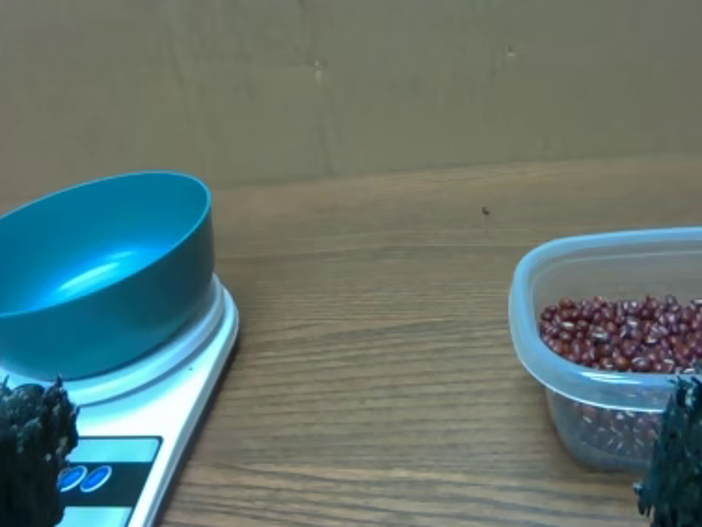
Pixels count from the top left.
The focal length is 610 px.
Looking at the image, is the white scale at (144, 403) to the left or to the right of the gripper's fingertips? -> left
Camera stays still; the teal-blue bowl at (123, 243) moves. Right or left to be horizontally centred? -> right
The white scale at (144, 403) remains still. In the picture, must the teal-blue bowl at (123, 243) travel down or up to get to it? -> down
